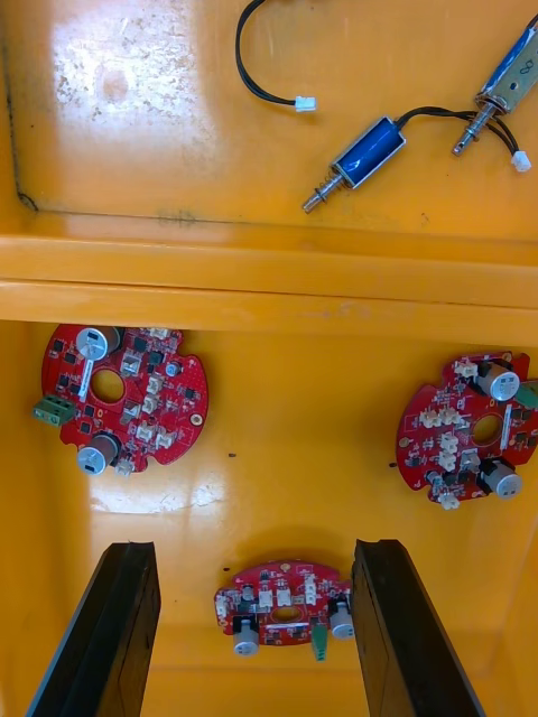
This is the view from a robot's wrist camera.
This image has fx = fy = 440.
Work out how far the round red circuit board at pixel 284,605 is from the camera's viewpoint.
27.4 centimeters
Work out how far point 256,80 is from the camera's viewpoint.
19.3 centimeters
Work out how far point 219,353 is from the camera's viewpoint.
23.3 centimeters
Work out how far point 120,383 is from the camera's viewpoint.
22.9 centimeters
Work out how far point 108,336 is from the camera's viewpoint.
20.3 centimeters
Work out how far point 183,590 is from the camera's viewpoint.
28.7 centimeters
